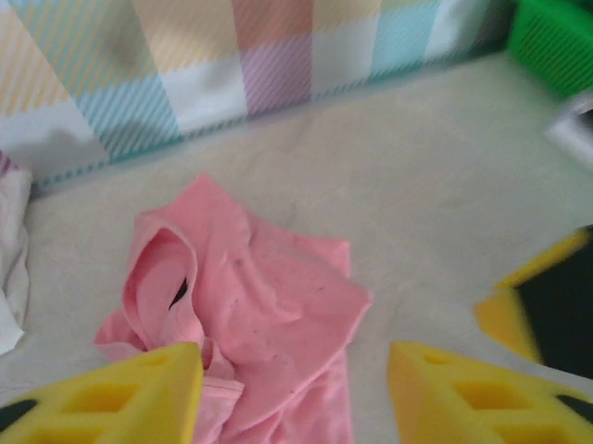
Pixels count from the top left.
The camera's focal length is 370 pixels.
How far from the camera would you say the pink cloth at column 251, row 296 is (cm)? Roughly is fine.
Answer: 28 cm.
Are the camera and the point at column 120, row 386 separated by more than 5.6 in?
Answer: Nope.
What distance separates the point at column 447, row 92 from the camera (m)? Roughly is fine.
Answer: 0.47 m.
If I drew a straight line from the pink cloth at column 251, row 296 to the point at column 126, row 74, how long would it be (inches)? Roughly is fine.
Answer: 10 in.
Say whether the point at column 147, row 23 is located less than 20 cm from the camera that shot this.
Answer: Nope.
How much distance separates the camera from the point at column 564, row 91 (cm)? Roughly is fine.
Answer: 44 cm.
